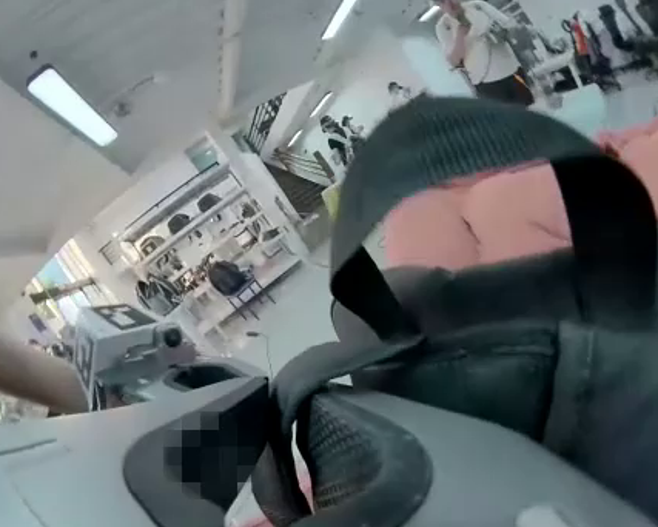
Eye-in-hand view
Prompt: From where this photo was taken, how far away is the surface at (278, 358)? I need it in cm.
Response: Approximately 178.9 cm.

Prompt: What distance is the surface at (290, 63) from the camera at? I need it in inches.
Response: Looks like 128.3 in.

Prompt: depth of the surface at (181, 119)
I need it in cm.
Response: Estimated at 272.0 cm.

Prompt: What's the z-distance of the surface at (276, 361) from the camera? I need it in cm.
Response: 175.8 cm from the camera.

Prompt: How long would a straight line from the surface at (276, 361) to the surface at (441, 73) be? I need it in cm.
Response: Somewhere around 572.1 cm.

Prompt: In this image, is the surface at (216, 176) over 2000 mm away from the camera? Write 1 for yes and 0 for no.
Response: 1

